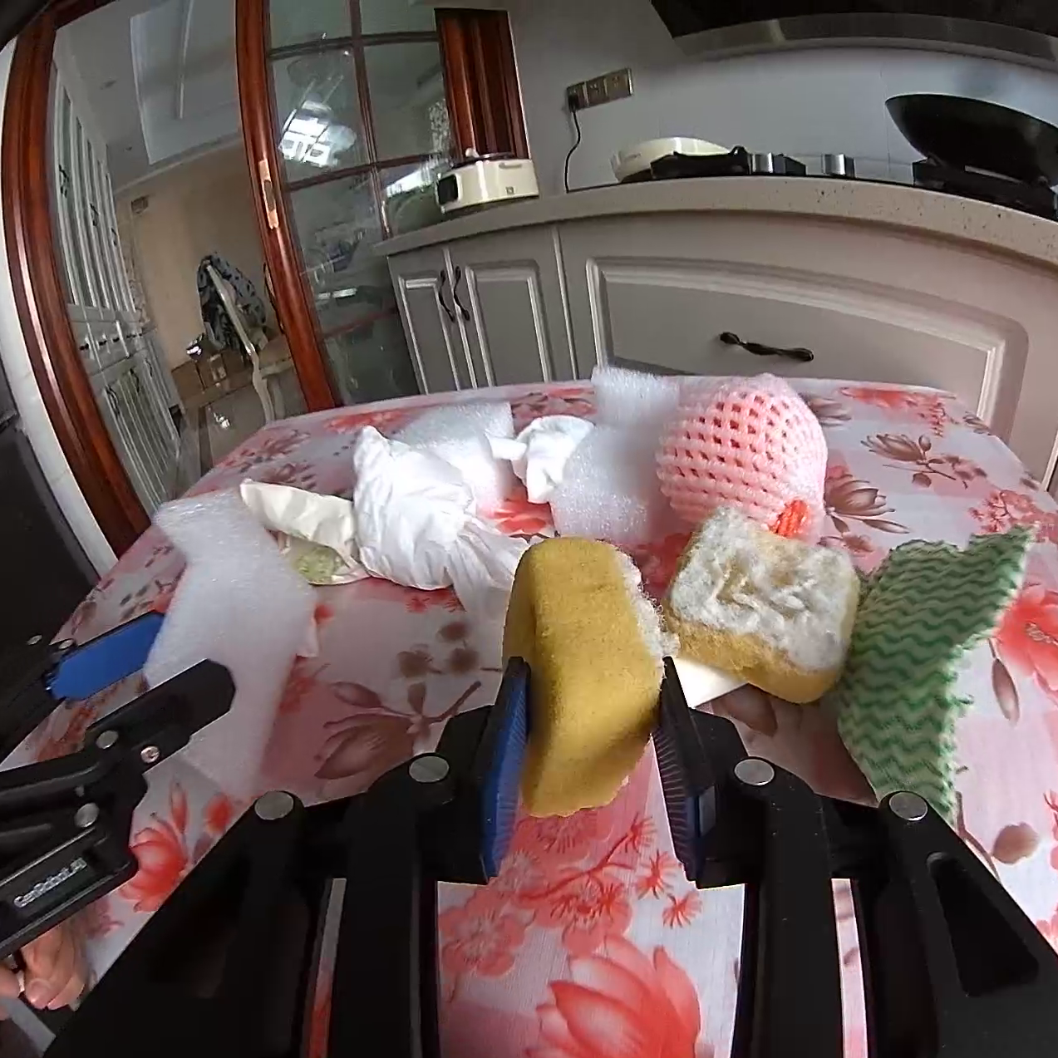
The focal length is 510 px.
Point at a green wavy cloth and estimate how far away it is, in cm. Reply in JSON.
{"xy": [932, 602], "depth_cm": 14.1}
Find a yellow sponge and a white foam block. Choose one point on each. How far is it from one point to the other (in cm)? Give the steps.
Yellow sponge: pixel (581, 621), depth ≈ 11.5 cm
White foam block: pixel (239, 609), depth ≈ 14.6 cm
Offset in the image plane ≈ 11.8 cm
Depth offset = 14.6 - 11.5 = 3.1 cm
Total distance = √(offset in the image plane² + depth offset²) = √(11.8² + 3.1²) = 12.2 cm
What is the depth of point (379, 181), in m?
1.207
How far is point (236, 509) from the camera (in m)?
0.154
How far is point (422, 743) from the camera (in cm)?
18.4
